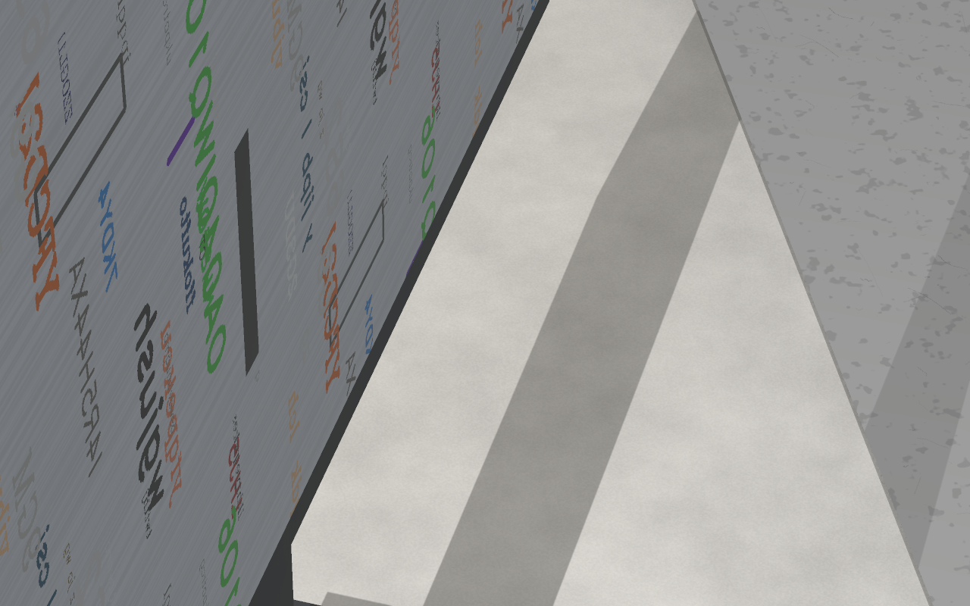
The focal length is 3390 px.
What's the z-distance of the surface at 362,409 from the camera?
45.2 inches

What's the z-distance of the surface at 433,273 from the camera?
47.4 inches

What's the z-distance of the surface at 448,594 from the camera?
42.6 inches

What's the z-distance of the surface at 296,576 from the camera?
42.9 inches

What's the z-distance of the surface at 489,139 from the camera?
49.7 inches

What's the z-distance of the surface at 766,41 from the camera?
91.8 inches

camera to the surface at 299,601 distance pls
42.0 inches

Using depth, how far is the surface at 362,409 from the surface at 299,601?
4.0 inches

